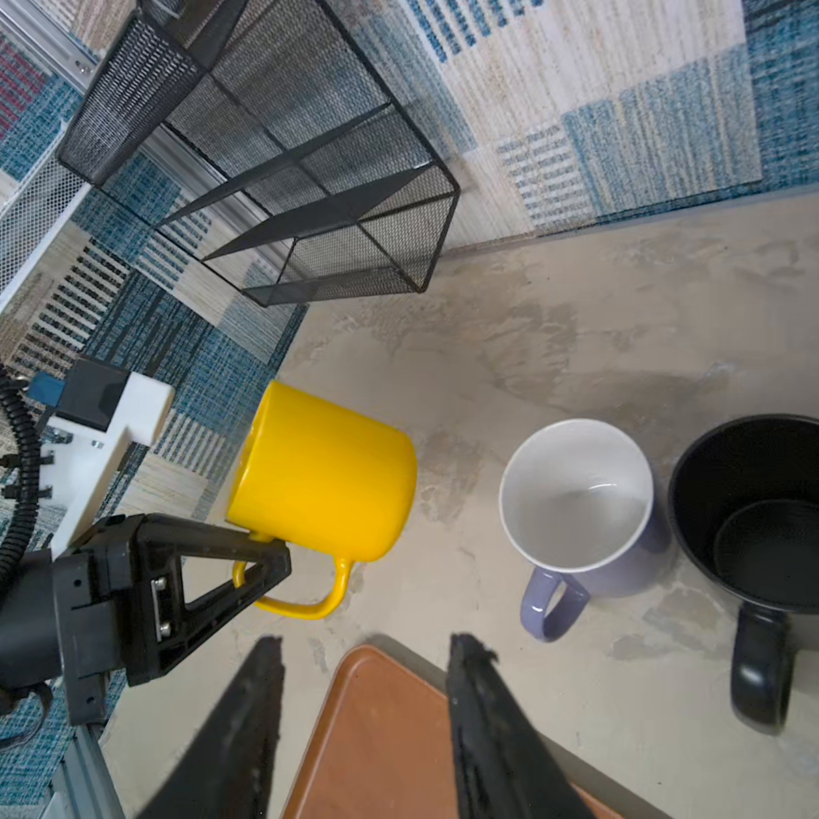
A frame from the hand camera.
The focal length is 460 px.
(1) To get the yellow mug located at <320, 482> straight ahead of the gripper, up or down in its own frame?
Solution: Down.
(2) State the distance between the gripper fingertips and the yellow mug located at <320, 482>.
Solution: Approximately 14.5 cm.
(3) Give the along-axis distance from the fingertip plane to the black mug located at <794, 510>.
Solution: Approximately 14.4 cm.
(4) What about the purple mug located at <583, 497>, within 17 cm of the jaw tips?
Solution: No.
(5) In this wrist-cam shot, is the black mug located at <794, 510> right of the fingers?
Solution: Yes.
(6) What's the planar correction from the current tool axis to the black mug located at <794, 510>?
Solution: 24.7 cm right, 8.1 cm down.
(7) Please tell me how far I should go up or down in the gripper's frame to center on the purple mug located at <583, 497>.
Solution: 12.6 cm down.
